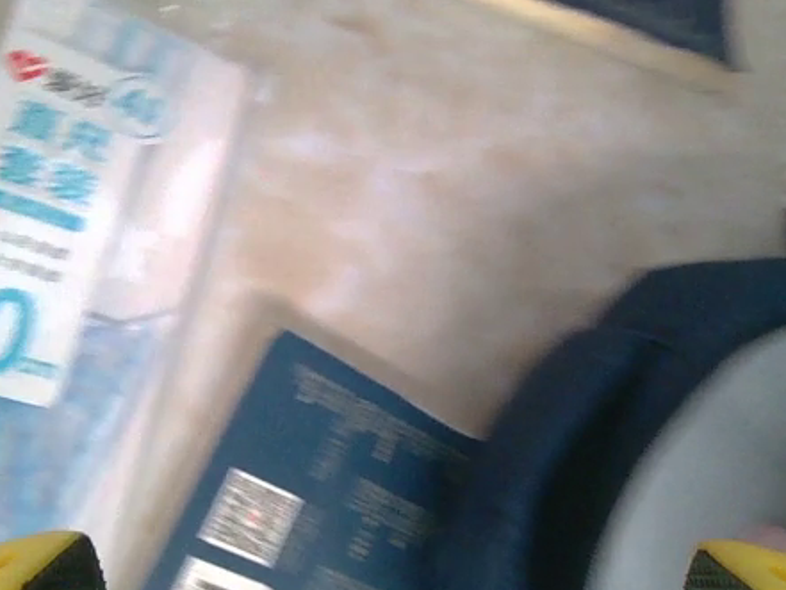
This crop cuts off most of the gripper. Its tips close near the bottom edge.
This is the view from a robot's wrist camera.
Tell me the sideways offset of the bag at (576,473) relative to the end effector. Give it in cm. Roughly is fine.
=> Close to 6 centimeters to the right.
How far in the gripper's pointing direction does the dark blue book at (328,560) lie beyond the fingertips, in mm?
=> I'd say 112 millimeters.
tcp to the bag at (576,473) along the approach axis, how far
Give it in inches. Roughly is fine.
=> 5 inches.
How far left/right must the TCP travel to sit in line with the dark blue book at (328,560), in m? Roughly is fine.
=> It comes to 0.02 meters to the left.
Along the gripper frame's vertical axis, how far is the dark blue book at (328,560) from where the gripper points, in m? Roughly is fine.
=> It's 0.11 meters down.
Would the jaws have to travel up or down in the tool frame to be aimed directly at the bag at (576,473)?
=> Shift down.
